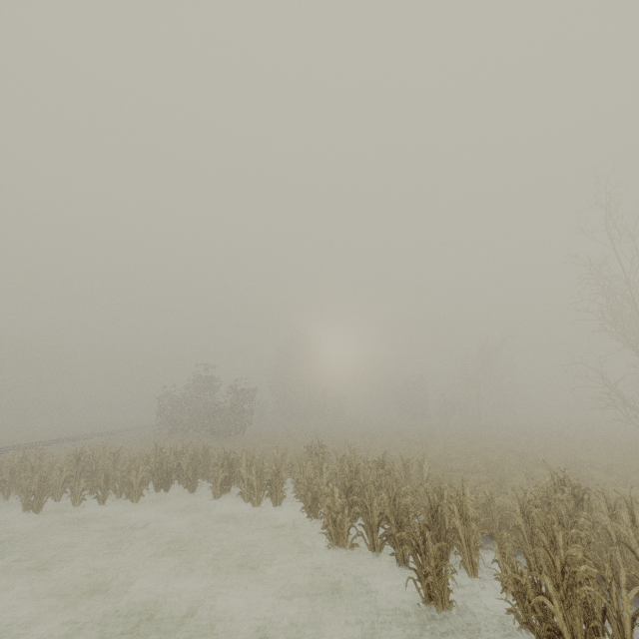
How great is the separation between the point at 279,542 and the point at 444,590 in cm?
550

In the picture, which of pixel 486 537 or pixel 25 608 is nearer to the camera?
pixel 25 608

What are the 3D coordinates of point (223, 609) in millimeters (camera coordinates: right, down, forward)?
(-2057, 6192, 6820)

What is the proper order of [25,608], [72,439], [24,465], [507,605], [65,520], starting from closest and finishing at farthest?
[507,605], [25,608], [65,520], [24,465], [72,439]

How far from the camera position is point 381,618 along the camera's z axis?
625 centimetres

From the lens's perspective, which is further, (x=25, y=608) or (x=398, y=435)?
(x=398, y=435)

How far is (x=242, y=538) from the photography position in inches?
393

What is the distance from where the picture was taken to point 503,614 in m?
5.99

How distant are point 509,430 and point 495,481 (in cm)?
2145

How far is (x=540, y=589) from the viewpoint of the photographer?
16.7ft

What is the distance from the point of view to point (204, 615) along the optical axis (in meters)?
6.65

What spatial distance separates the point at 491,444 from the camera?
21.9m

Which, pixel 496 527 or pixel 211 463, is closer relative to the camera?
pixel 496 527

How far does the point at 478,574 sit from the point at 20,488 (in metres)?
18.2

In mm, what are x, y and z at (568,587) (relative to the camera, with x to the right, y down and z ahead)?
(3469, 3733, 4449)

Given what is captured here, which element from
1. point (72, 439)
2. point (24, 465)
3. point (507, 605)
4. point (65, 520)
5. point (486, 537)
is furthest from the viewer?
point (72, 439)

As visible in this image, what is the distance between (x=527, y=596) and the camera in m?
4.89

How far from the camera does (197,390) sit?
1230 inches

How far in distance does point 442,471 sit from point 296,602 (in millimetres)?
9493
